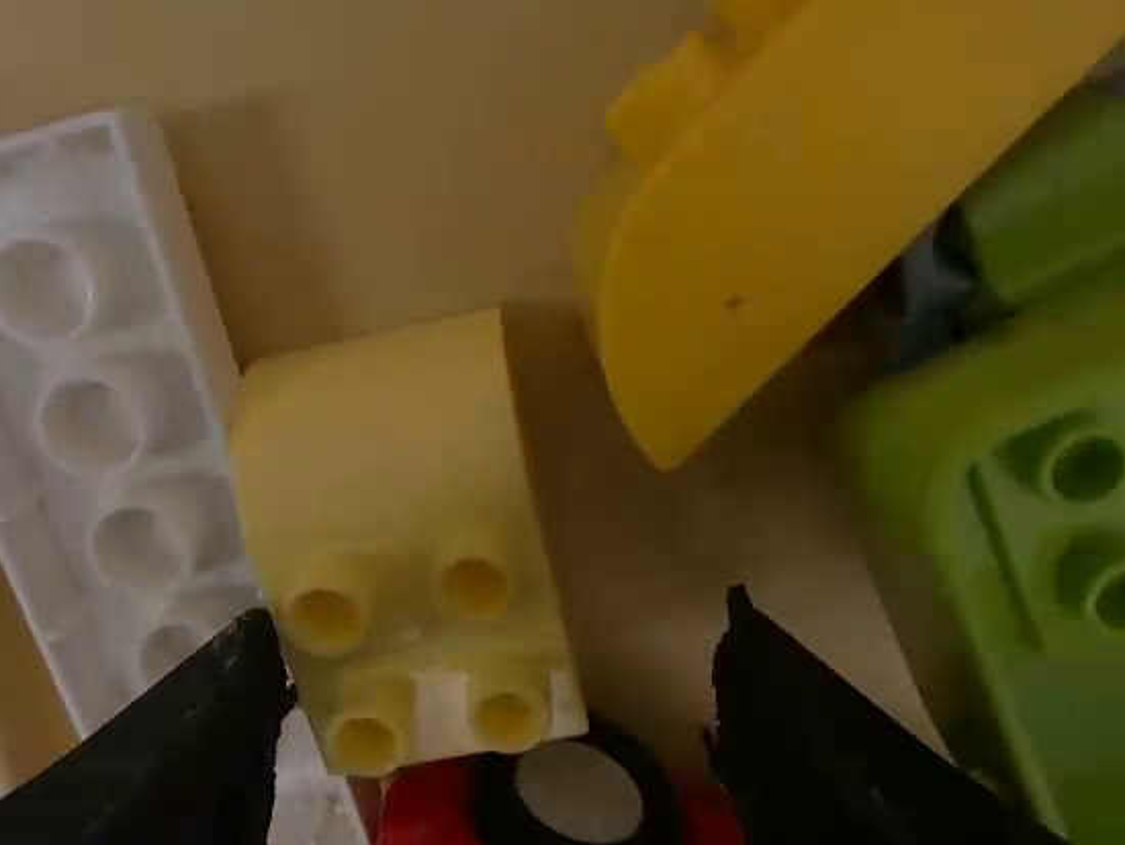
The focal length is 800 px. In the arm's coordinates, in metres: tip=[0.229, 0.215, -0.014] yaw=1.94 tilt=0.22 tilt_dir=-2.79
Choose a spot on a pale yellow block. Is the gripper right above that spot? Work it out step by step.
Pale yellow block: pixel (381, 479)
Going straight down, the gripper lands at: (496, 655)
Error right in the picture ≈ -0.011 m
Error up in the picture ≈ 0.026 m
Picture right, in the arm's axes = (cos(yaw), sin(yaw)) = (cos(1.94), sin(1.94)) = (-0.361, 0.933)
Picture up, in the arm's axes = (-sin(yaw), cos(yaw)) = (-0.933, -0.361)
Move = error right · picture right + error up · picture up = -0.011 · (-0.361, 0.933) + 0.026 · (-0.933, -0.361) = (-0.020, -0.020) m
New position = tip + move = (0.229, 0.215) + (-0.020, -0.020) = (0.209, 0.195) m
Distance to move = √((-0.020)² + (-0.020)²) = 0.028 m
Lined up (within 0.02 m)? 0.028 ≥ 0.02, so no
